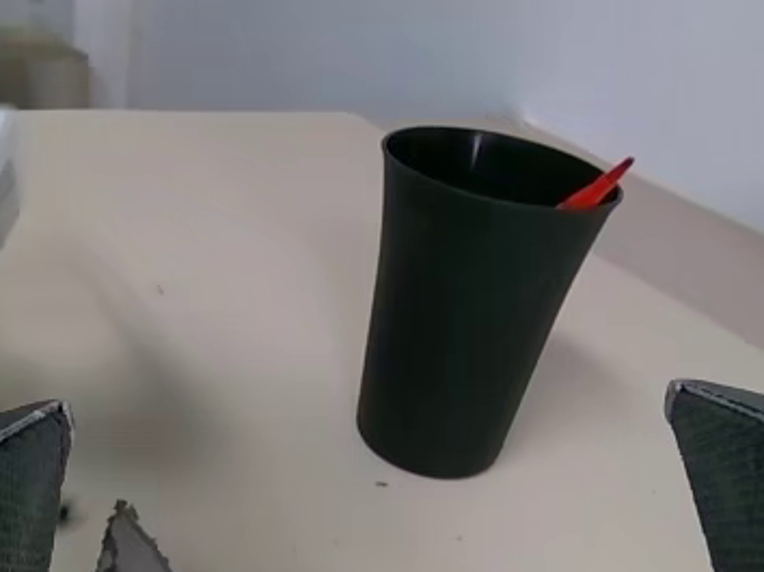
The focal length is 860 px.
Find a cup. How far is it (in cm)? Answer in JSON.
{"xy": [480, 257], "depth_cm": 26.7}
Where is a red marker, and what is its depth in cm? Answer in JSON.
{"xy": [590, 195], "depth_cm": 26.8}
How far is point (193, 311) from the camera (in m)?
0.41
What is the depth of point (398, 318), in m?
0.30
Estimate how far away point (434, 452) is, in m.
0.32
